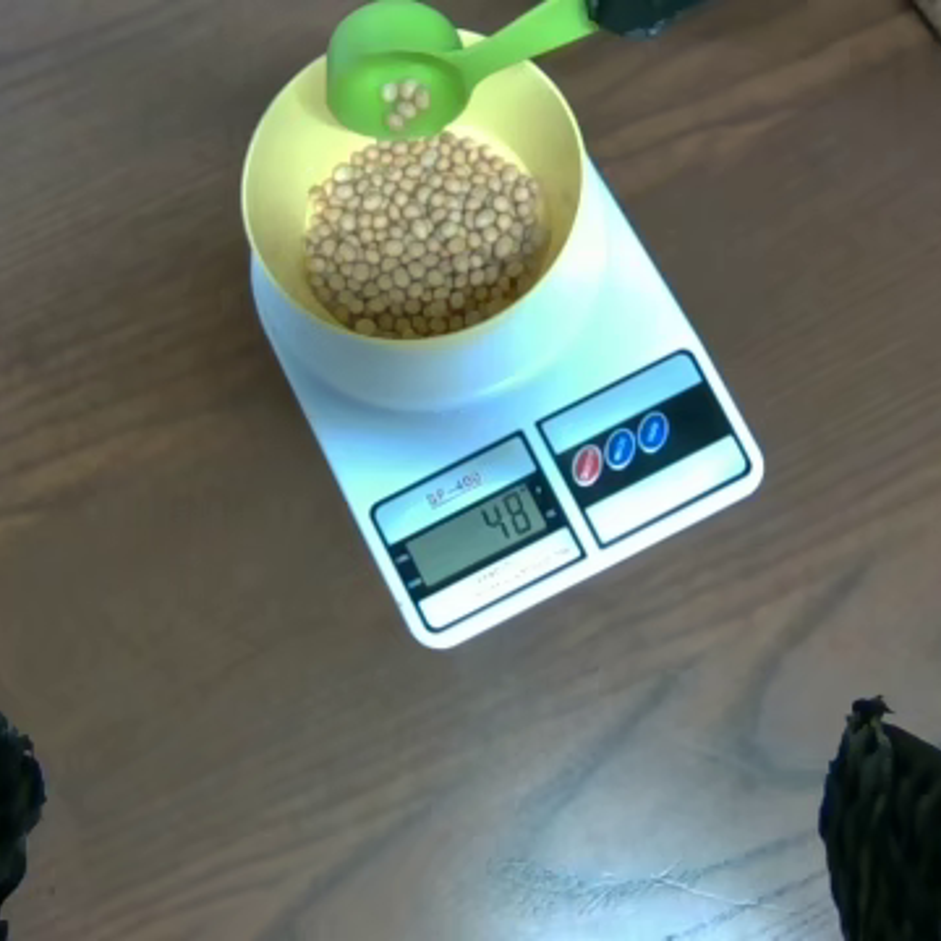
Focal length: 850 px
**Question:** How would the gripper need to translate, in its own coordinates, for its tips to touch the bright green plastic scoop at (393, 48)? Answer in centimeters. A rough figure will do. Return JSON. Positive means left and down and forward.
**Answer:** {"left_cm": 1, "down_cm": -7, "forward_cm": 20}

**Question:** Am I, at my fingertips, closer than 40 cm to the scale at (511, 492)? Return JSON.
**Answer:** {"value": true}

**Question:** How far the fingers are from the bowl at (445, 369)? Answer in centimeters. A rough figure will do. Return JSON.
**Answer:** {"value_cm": 22}

